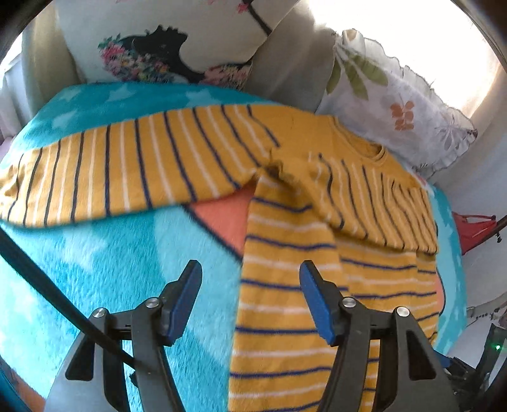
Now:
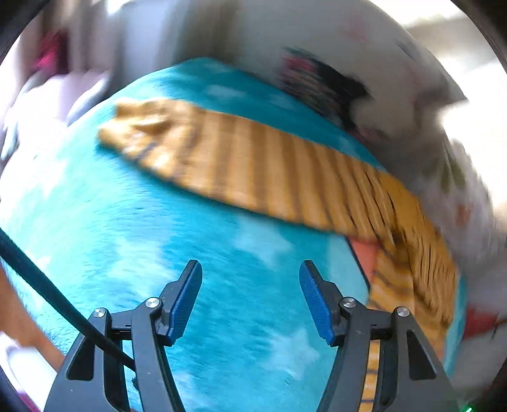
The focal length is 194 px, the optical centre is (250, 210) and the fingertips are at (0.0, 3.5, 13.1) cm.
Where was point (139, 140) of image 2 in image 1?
[5, 204]
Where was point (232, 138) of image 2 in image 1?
[59, 162]
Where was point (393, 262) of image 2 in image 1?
[288, 210]
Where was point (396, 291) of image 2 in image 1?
[300, 252]
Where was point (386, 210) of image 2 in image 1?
[262, 147]
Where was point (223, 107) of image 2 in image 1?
[62, 134]
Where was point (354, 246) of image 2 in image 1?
[200, 213]
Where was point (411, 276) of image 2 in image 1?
[319, 221]
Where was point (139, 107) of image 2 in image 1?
[7, 175]
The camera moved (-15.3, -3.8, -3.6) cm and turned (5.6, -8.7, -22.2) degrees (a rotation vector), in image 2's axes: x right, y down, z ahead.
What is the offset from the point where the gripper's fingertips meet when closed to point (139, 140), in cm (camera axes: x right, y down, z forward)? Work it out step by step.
Same point in image 1: (5, 204)
Lens distortion: too large to triangulate
Depth ~ 17.7 cm
Right of the camera ~ -12.2 cm
Down from the camera ~ -7.7 cm
Offset = (right, down, depth) - fingertips = (-12.2, -7.7, 17.7) - (0.0, 3.5, 13.1) = (-12.2, -11.2, 4.6) cm
If I closed now, would that point be between the fingertips? no
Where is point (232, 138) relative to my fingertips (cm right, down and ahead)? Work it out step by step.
Same point in image 1: (59, 162)
Lens distortion: too large to triangulate
Depth ~ 22.1 cm
Right of the camera ~ -2.2 cm
Down from the camera ~ -8.6 cm
Offset = (right, down, depth) - fingertips = (-2.2, -8.6, 22.1) - (0.0, 3.5, 13.1) = (-2.2, -12.1, 9.0) cm
If I closed now, would that point be between the fingertips? no
